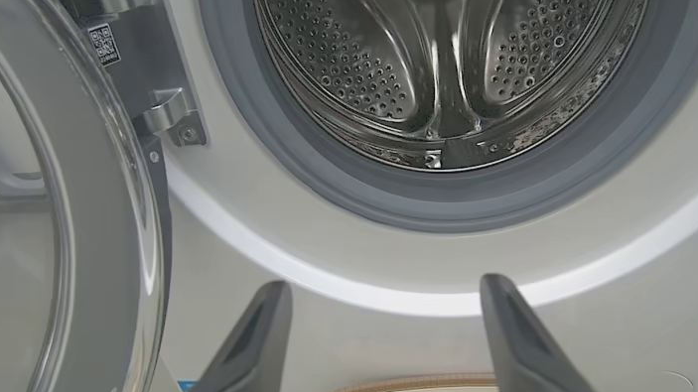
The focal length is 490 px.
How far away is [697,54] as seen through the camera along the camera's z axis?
1.044 feet

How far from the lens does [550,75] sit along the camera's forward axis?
0.361 m

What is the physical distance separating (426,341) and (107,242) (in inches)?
12.01

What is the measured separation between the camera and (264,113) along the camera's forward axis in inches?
14.32

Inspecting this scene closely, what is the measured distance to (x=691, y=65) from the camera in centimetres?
32.2

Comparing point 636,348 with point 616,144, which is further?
point 636,348

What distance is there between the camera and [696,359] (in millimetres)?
429

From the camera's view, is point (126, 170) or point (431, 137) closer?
point (126, 170)

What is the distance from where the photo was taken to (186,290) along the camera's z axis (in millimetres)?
435

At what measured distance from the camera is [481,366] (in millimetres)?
452

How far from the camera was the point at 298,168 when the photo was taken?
0.384 metres

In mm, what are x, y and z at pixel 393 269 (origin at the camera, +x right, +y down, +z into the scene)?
(41, 65, 426)

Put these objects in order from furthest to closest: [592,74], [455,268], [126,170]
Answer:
1. [455,268]
2. [592,74]
3. [126,170]

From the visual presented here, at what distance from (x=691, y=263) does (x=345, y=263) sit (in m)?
0.286

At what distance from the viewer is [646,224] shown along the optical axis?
1.252 feet

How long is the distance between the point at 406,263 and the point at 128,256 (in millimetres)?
250

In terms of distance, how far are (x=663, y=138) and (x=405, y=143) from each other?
19.3 cm

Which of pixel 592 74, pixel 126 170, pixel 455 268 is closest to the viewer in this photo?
pixel 126 170

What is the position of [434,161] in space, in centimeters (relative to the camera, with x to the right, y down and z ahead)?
(7.1, -2.8, 39.9)

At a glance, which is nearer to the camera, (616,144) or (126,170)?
(126,170)

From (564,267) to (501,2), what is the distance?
0.221 meters

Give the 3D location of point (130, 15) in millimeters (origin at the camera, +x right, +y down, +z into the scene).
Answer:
(-133, -110, 314)

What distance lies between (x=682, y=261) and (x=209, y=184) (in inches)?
15.25
